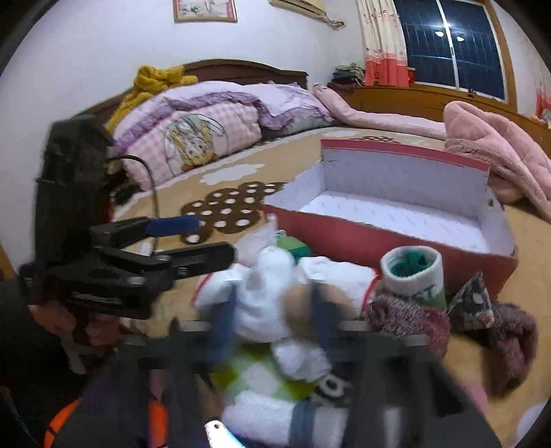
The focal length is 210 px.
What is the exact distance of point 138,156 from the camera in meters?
0.570

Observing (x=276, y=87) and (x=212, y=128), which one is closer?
(x=212, y=128)

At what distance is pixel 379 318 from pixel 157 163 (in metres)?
0.742

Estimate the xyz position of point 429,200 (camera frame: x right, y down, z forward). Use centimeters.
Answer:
(22.7, -4.7, 25.1)

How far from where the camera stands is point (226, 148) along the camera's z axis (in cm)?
79.3

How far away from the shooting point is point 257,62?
4.422ft

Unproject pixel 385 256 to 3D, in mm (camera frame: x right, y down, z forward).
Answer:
(84, 19, 147)

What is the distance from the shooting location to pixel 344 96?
6.651 feet

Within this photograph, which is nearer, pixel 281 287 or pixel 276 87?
pixel 281 287

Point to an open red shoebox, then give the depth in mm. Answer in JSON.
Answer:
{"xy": [362, 237], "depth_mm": 173}

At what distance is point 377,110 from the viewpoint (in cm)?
184.1

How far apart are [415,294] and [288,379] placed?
0.103 meters

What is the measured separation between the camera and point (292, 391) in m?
0.111

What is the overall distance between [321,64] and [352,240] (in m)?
2.654

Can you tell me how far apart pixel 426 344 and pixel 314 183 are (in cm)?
29.4

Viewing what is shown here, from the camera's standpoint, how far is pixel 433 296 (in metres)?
0.113

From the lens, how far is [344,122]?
1.049 m

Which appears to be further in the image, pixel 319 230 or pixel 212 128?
pixel 212 128
